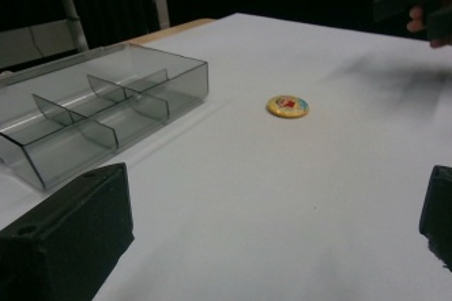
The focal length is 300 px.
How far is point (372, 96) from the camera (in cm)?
34.8
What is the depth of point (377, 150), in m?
0.260
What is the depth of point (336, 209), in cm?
20.5
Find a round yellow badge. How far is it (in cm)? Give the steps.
Position in the image: (289, 106)
Edges: (267, 106), (308, 106)
Span in the image = 308 - 267 = 41 px
Actual span: about 4.3 cm
Depth = focal length * actual span / span in the image = 300 * 4.3 / 41 = 31.5 cm
